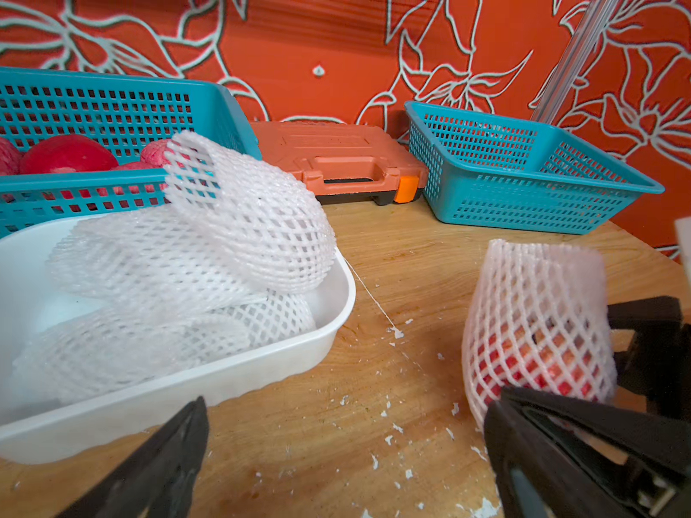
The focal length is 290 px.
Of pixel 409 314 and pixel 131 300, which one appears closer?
pixel 131 300

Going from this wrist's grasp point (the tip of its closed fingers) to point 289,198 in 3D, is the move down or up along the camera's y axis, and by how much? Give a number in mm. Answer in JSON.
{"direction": "up", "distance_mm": 82}

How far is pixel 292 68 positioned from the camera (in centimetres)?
46.1

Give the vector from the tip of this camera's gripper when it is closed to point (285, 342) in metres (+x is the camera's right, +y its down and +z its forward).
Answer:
(-0.039, 0.002, 0.090)

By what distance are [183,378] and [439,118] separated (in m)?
0.567

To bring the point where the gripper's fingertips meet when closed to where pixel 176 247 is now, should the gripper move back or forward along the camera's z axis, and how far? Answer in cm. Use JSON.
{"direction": "forward", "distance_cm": 6.4}

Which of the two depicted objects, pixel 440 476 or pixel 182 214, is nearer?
pixel 182 214

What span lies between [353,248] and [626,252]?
0.464 metres

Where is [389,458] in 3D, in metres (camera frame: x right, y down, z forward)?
(0.031, 0.131, 0.208)

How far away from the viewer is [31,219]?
22.0 cm

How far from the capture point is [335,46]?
1.522 ft

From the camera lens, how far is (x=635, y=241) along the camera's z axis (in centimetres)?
50.6

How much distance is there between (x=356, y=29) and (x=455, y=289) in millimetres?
413

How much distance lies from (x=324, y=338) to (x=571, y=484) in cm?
15.6

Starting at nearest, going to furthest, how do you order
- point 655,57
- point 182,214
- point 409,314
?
point 182,214, point 409,314, point 655,57

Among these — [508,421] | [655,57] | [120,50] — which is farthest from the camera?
[655,57]

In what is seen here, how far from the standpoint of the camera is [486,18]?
525 millimetres

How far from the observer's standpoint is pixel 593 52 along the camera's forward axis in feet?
2.013

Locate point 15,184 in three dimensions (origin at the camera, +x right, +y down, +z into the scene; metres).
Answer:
(-0.218, -0.046, 0.193)

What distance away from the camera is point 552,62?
0.641 m

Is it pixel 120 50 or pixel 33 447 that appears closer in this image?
pixel 33 447

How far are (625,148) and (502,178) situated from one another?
0.445 metres

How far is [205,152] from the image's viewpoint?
158mm

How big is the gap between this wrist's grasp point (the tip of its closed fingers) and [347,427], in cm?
13.9

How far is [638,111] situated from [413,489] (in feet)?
2.532

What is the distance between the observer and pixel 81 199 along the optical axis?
0.223m

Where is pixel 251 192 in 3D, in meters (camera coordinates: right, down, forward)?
(-0.051, -0.034, 0.156)
